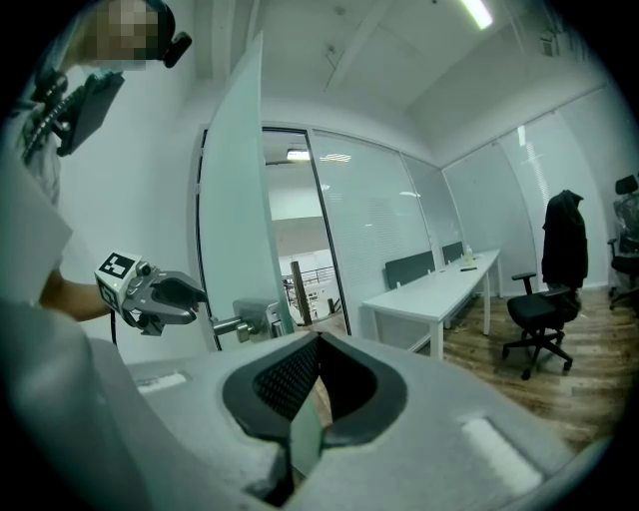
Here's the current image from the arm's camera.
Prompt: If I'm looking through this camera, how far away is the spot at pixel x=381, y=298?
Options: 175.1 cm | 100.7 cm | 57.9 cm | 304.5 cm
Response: 100.7 cm

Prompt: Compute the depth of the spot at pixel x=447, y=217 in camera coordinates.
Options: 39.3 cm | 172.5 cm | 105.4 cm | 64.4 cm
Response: 172.5 cm

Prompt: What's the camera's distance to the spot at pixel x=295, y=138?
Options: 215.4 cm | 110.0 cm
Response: 110.0 cm

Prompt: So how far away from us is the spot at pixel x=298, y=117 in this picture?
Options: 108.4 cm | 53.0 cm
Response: 108.4 cm

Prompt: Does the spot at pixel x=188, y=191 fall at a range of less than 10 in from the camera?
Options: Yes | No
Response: No

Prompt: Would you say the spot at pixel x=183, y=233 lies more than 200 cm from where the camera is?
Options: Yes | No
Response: No

